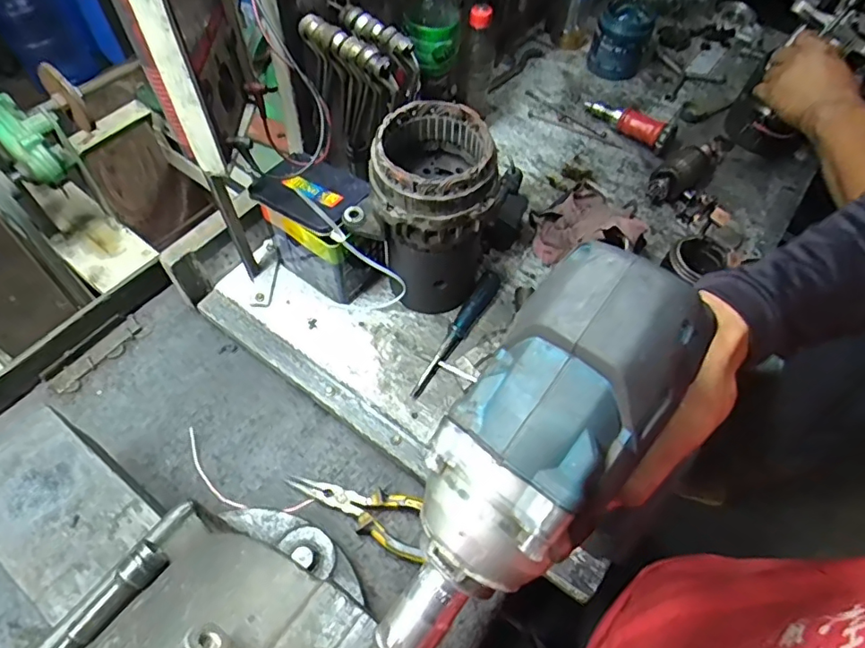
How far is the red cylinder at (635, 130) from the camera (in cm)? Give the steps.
Edge pixels: (585, 101), (665, 144)
Real size across the line of sight: about 14.7 cm
Size in the image = sqrt((665 - 585)^2 + (144 - 101)^2) = 91 px
Focal length: about 530 px
Depth = focal length * real size / size in the image = 530 * 14.7 / 91 = 85.6 cm
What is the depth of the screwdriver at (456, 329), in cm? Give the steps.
Edge pixels: (492, 271), (417, 399)
Real size across the line of sight: about 18.5 cm
Size in the image = sqrt((492 - 417)^2 + (399 - 271)^2) = 148 px
Depth = focal length * real size / size in the image = 530 * 18.5 / 148 = 66.2 cm
